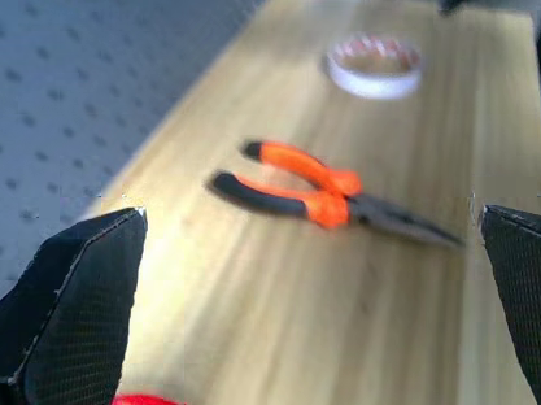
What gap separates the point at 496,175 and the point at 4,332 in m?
0.353

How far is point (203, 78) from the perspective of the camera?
45.2cm

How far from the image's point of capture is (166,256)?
30.6 centimetres

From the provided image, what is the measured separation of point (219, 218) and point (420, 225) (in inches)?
4.90

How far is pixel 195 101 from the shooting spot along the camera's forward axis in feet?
1.389

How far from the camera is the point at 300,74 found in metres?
0.458

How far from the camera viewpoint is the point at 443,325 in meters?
0.273

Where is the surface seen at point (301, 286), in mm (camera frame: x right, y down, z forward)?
(17, 47, 291)

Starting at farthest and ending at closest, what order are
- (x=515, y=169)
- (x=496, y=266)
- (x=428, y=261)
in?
(x=515, y=169)
(x=428, y=261)
(x=496, y=266)

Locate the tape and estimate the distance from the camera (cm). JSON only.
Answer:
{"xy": [374, 68], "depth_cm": 46.6}

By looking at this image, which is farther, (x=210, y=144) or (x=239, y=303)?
(x=210, y=144)

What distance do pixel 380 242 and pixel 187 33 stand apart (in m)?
0.259

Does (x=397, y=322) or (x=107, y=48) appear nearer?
(x=397, y=322)

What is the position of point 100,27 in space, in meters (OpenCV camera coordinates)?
(-0.108, -0.112, 0.319)

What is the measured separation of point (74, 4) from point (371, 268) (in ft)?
0.752

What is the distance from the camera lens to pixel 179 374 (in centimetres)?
25.4

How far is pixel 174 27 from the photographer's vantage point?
421 mm

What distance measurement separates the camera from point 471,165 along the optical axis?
0.366 m
